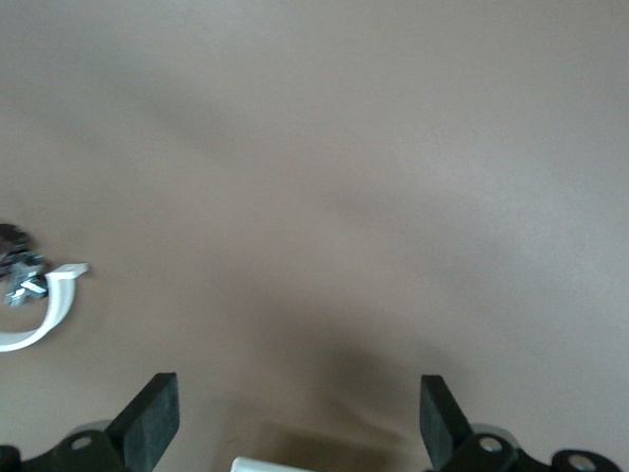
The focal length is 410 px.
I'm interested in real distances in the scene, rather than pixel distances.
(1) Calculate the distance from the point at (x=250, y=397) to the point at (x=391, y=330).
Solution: 18.4 cm
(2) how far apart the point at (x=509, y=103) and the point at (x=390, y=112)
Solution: 11.0 cm
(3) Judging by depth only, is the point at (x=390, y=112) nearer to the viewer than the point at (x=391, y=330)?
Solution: yes
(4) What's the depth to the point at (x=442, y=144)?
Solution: 38.7 cm
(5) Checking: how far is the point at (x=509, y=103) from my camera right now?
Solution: 37.4 cm
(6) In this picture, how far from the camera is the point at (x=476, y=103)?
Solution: 37.5 cm
